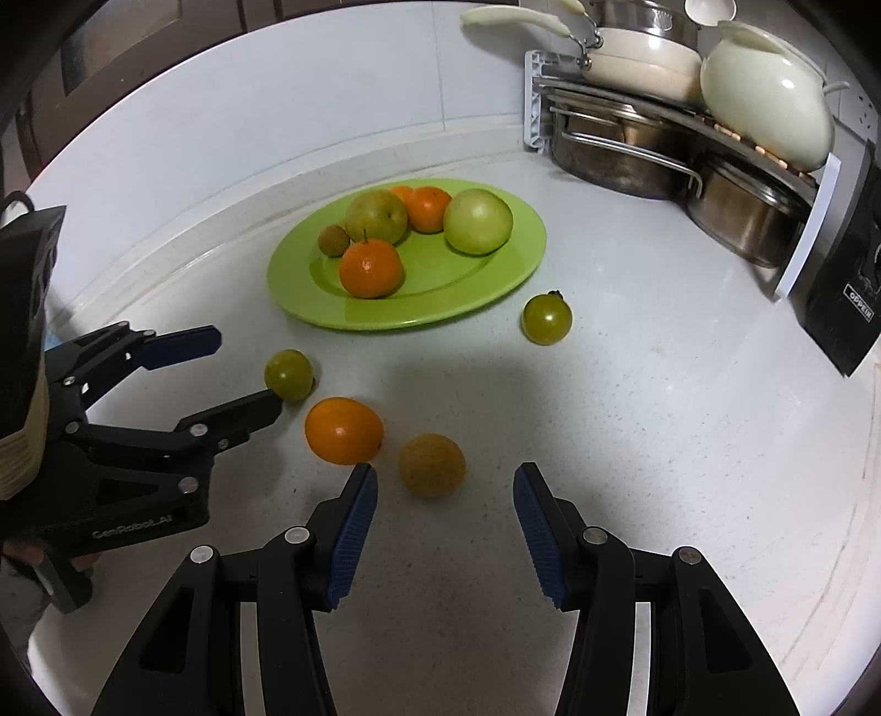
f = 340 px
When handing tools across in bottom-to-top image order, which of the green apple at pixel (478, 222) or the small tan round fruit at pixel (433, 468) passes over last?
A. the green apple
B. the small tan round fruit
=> A.
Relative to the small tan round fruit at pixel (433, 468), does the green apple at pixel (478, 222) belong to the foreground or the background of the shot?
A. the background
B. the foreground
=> A.
